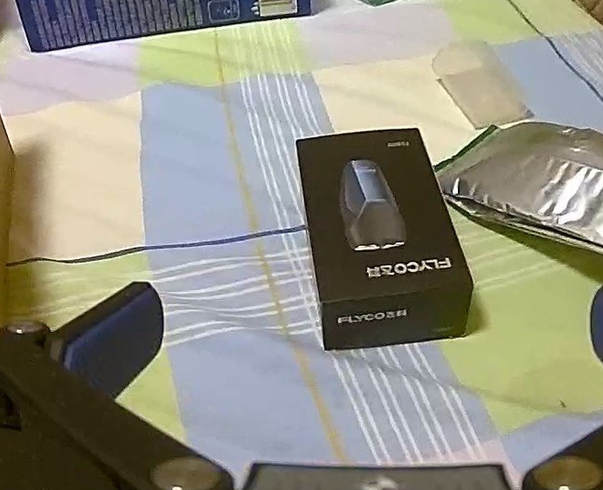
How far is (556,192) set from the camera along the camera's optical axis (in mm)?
364

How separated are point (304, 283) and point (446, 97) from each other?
210 millimetres

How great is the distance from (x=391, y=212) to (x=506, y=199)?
81 mm

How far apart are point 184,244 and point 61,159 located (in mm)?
138

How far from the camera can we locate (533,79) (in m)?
0.506

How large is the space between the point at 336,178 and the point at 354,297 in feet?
0.278

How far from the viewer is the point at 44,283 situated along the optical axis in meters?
0.387

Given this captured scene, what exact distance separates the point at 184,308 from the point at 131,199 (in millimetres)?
104

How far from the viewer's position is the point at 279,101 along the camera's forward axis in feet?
1.649

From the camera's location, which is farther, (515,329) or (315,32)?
(315,32)

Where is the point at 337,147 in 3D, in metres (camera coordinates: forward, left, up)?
(0.391, -0.022, 0.059)

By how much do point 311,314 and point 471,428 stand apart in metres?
0.111

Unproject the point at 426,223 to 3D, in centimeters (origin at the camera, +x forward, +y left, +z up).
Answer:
(34.9, -6.7, 1.1)

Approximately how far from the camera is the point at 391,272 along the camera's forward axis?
1.079 ft

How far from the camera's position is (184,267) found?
0.394 m

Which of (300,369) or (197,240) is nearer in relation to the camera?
(300,369)

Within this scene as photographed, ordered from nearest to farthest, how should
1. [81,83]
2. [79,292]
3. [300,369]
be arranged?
[300,369] → [79,292] → [81,83]

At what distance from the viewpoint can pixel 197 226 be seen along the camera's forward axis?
41.7 cm

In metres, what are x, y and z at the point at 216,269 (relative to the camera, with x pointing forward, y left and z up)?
(0.391, 0.051, -0.015)

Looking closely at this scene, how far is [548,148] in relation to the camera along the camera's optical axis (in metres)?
0.384

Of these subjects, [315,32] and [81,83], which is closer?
[81,83]

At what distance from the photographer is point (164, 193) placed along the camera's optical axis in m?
0.436

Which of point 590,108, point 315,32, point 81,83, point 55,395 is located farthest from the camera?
point 315,32
